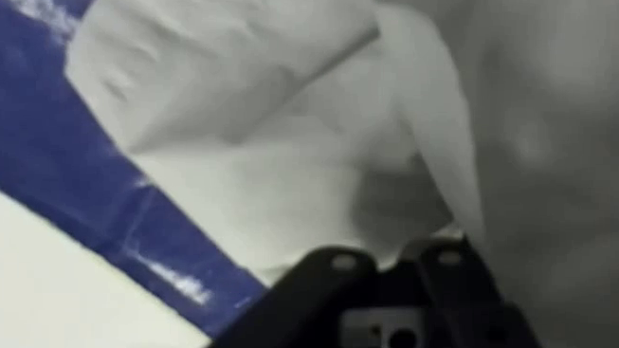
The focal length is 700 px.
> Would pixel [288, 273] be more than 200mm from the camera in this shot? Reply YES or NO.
NO
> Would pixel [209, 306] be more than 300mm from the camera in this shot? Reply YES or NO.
NO
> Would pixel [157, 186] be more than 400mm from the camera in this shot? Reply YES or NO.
NO
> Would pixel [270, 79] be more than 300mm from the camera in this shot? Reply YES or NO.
NO
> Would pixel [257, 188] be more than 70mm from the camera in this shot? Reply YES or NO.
YES
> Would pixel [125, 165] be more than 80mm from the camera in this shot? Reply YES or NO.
YES
